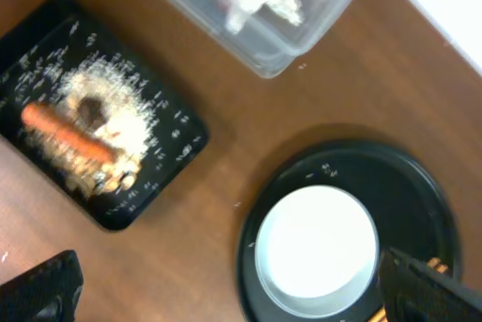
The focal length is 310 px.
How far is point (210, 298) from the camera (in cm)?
42.8
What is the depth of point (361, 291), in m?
0.462
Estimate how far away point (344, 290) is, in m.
0.458
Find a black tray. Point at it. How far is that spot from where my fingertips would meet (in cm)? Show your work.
Where the fingertips would meet: pixel (229, 265), depth ≈ 9.5 cm
Black tray: pixel (58, 34), depth ≈ 41.3 cm
Forward = object depth - fingertip depth = 41.3 - 9.5 = 31.8 cm
Right of the fingertips ≈ -23.6 cm
Down from the fingertips ≈ -20.1 cm
Straight-line distance = √(forward² + right² + down²) = √(31.8² + (-23.6)² + (-20.1)²) = 44.4 cm
